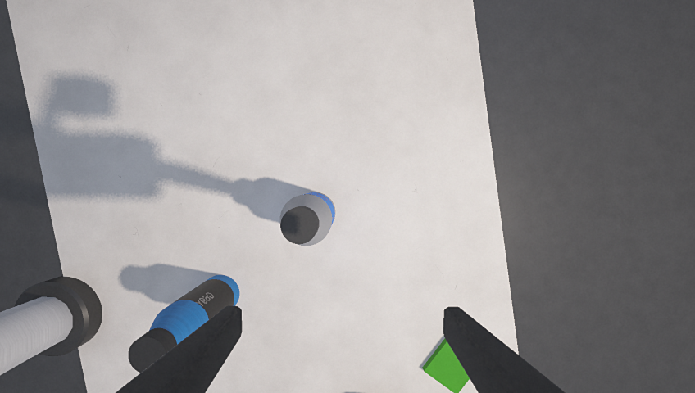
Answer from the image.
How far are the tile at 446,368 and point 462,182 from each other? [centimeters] Roughly 22.6 centimeters in a straight line.
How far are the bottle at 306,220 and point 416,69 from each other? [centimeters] Roughly 22.6 centimeters in a straight line.
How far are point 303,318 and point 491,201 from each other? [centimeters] Roughly 27.0 centimeters in a straight line.
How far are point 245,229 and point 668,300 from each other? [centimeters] Roughly 161.3 centimeters in a straight line.
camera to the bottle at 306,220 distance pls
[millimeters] The bottle at 306,220 sits about 210 millimeters away.
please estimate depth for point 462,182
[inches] I'd say 12.3 inches.
